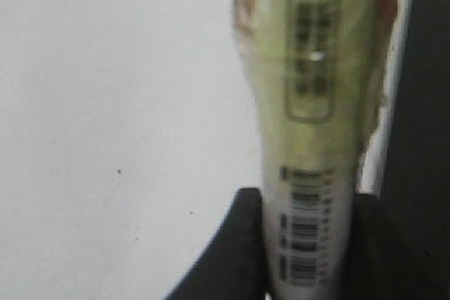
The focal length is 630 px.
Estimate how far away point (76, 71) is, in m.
0.24
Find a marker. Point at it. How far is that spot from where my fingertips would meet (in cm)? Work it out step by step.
Where the fingertips would meet: at (306, 238), depth ≈ 11.6 cm
Marker: at (314, 33), depth ≈ 7.3 cm
Ahead = object depth − fingertip depth = 7.3 − 11.6 = -4.3 cm
Right of the fingertips ≈ 0.1 cm
Down from the fingertips ≈ -3.6 cm
Straight-line distance = √(ahead² + right² + down²) = √((-4.3)² + 0.1² + (-3.6)²) = 5.6 cm
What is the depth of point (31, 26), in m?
0.24
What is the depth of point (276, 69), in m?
0.08
